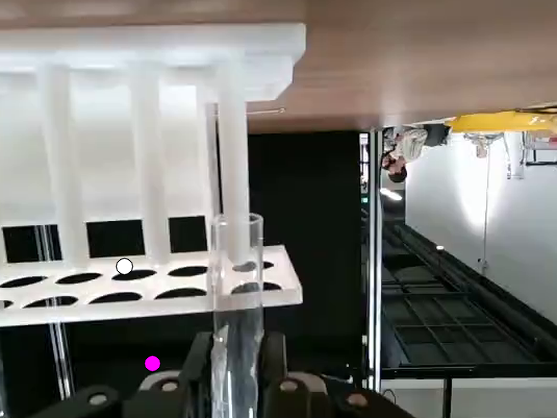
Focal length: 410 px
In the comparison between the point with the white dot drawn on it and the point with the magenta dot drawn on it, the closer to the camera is the point with the white dot drawn on it.
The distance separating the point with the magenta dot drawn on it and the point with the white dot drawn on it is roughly 1409 mm.
